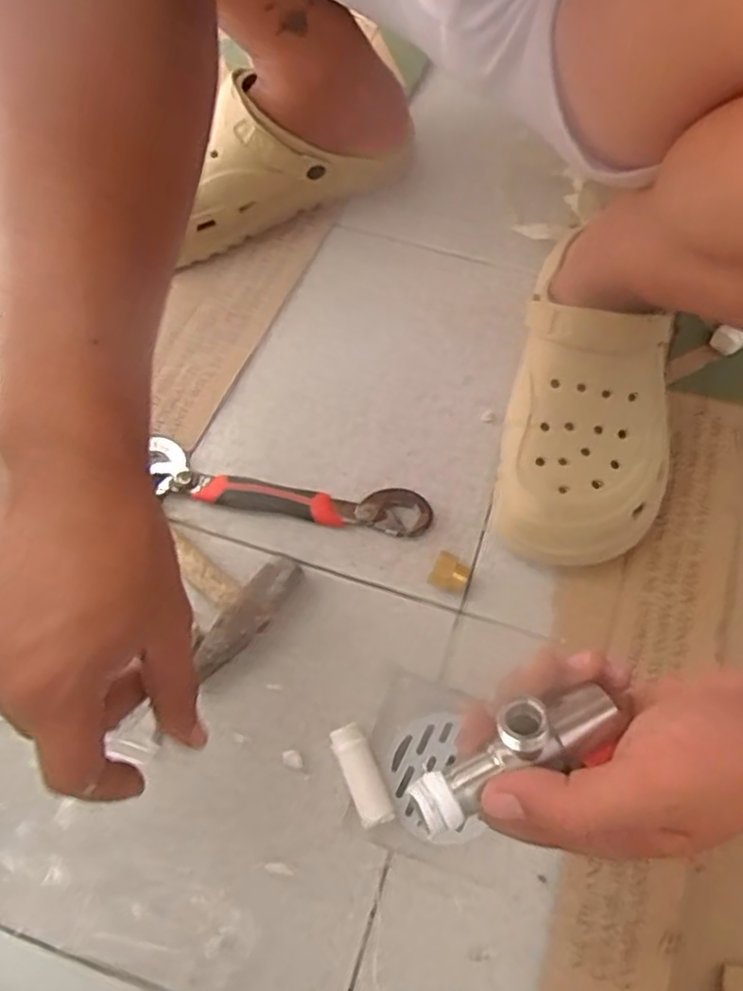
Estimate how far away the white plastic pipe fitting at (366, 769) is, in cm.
42.7
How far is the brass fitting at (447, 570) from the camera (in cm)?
47.3
